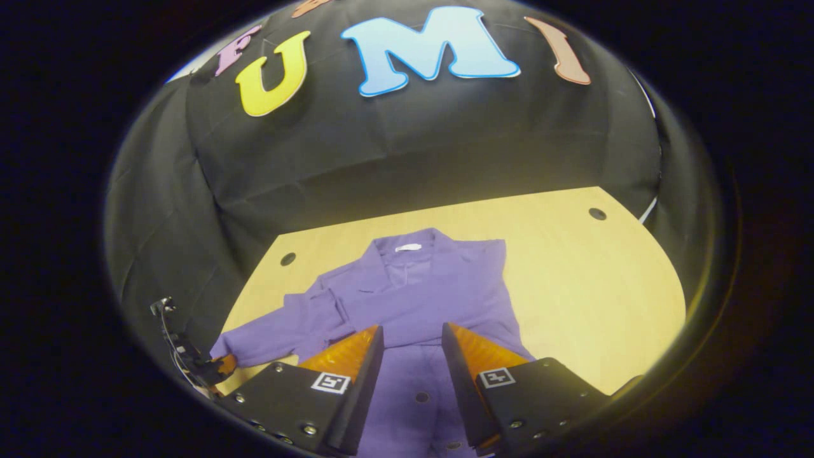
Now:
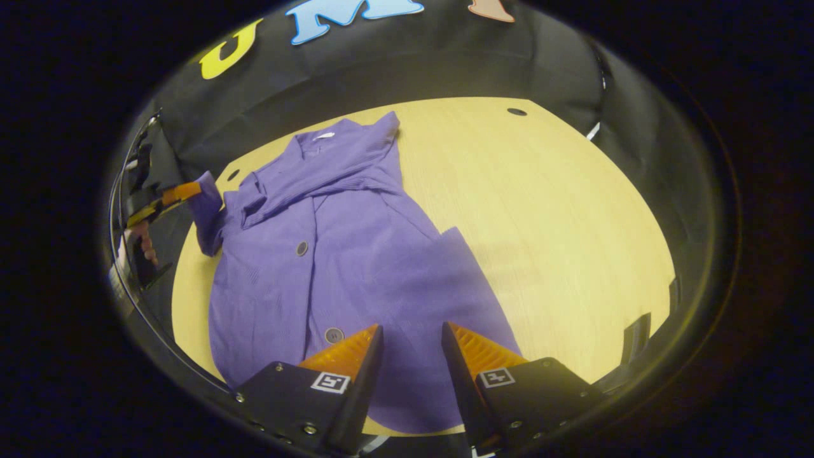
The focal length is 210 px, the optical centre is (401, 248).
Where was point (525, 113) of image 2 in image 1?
[605, 215]
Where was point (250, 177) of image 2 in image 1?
[323, 290]
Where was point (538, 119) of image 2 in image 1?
[618, 221]
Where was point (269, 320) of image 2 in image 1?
out of view
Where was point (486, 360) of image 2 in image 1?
on the gripper
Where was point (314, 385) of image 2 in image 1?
on the gripper
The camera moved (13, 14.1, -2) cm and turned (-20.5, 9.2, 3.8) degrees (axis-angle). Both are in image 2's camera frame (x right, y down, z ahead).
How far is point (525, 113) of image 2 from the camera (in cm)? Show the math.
Same point in image 1: (605, 215)
Lens distortion: too large to triangulate
Estimated depth ~ 35.2 cm
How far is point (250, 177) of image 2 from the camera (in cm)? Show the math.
Same point in image 1: (323, 290)
Lens distortion: too large to triangulate
Estimated depth ~ 30.6 cm
